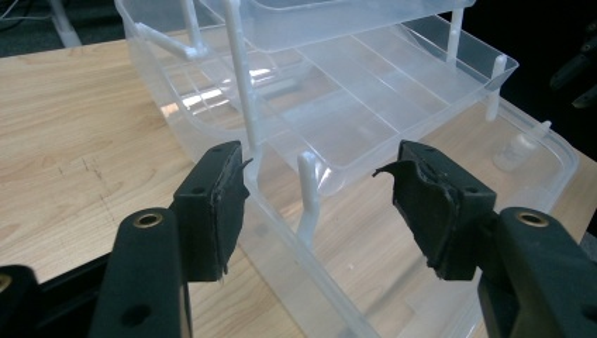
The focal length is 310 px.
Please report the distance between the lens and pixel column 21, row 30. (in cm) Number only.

138.4

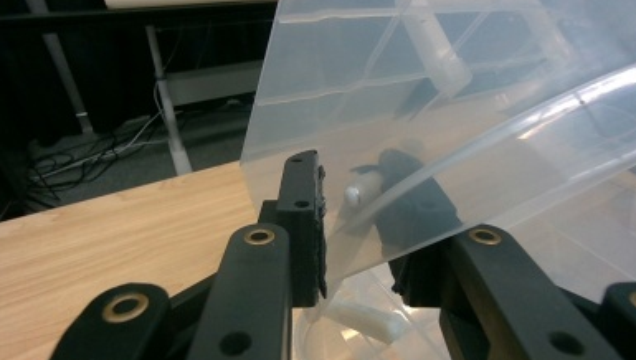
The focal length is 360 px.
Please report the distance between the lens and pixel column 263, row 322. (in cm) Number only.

5.5

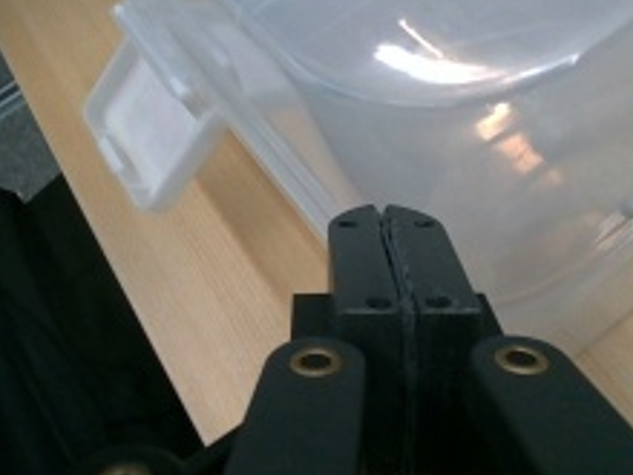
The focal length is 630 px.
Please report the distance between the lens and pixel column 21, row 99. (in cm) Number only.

140.4

